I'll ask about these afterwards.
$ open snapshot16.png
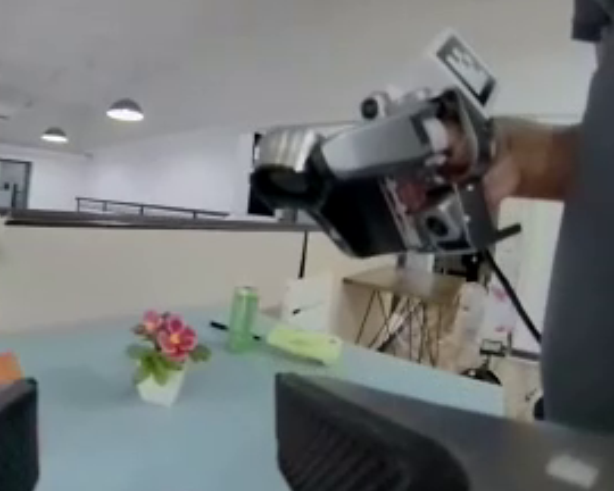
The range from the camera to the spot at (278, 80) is 4.15 meters.
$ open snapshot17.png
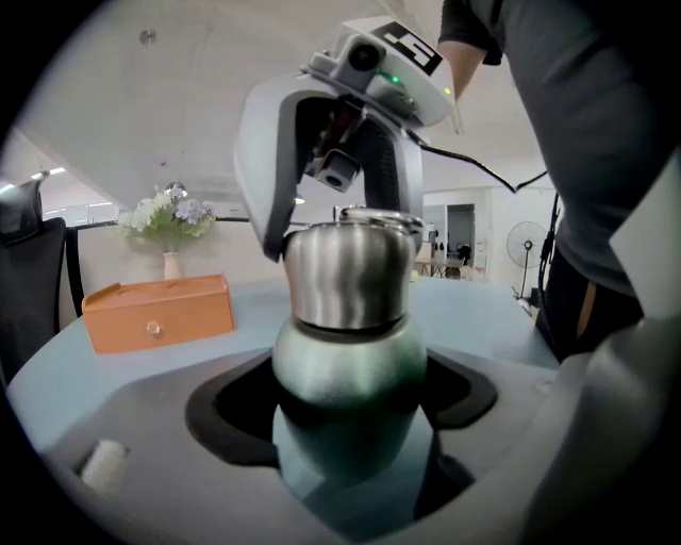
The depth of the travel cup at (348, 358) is 0.06 meters.
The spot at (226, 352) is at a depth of 0.17 meters.
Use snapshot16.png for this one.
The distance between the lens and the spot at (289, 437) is 0.09 meters.
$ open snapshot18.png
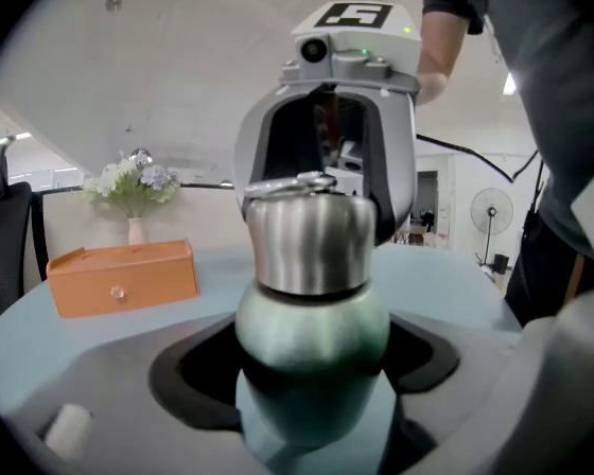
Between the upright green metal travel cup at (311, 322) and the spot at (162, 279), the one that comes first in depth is the upright green metal travel cup at (311, 322).
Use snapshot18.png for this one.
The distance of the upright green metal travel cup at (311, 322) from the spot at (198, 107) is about 4.24 meters.
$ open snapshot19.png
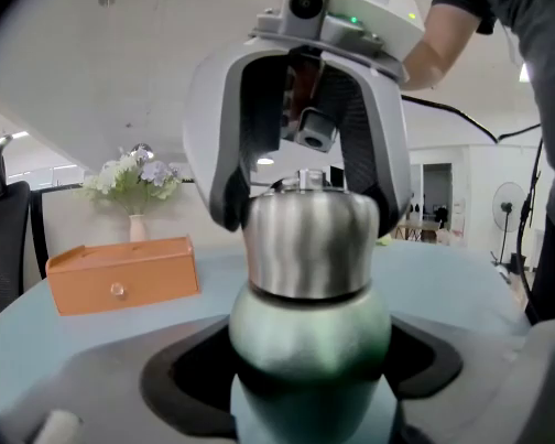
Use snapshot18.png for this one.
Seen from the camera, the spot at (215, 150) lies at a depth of 4.15 meters.
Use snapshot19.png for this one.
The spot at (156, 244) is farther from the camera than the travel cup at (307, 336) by 0.27 meters.
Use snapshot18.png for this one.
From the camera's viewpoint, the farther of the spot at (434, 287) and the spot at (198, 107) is the spot at (198, 107).
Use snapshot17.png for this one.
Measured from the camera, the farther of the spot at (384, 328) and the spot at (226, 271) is the spot at (226, 271).
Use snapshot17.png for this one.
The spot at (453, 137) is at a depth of 2.19 meters.
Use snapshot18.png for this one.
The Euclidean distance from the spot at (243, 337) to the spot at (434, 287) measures 0.33 meters.
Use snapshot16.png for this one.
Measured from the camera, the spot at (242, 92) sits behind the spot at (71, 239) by 3.75 meters.
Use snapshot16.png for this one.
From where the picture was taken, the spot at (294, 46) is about 3.86 meters away.
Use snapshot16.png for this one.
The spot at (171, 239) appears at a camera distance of 0.89 meters.
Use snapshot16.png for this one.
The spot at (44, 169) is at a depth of 4.66 meters.
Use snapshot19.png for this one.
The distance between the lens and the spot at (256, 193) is 0.74 meters.
